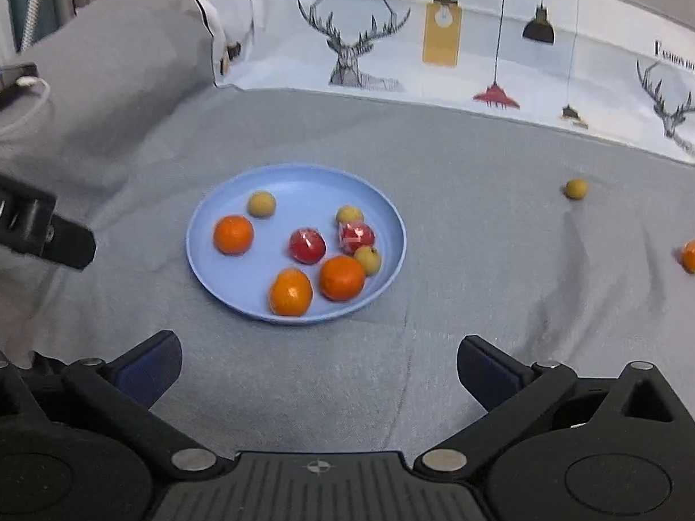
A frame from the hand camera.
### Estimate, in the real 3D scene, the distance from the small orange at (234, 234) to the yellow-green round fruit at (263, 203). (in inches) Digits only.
2.1

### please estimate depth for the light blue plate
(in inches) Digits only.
17.5

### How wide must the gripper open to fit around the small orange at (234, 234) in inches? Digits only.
1.4

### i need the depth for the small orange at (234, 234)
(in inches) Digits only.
14.8

